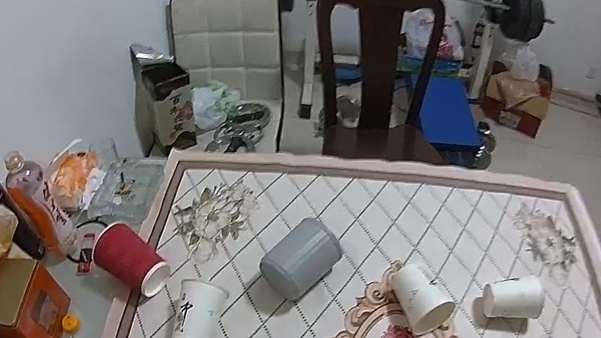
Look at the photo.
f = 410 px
If the grey cup seen at (300, 256) were turned to face the red cup seen at (126, 257), would it be facing to the right or left in the photo?
left
Swinging the camera left or right would put the white paper cup seen at (198, 313) farther from the centre of view. Which is it?
right
Is it true that the white paper cup seen at (198, 313) is anywhere but the left half of the image?
no
